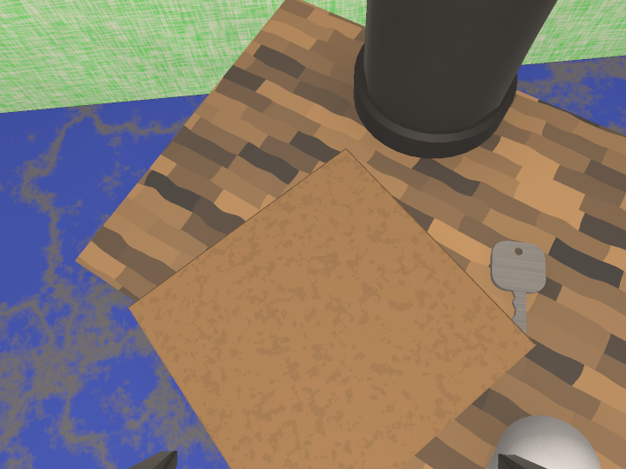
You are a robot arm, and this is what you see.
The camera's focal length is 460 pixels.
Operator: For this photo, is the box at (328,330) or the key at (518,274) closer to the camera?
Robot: The box
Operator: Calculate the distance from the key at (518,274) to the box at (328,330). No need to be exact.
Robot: 5 in
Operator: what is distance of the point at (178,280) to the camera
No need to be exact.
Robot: 7 in
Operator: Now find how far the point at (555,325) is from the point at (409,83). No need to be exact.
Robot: 5 in
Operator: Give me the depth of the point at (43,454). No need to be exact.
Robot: 9 in
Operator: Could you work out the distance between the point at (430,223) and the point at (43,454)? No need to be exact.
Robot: 9 in
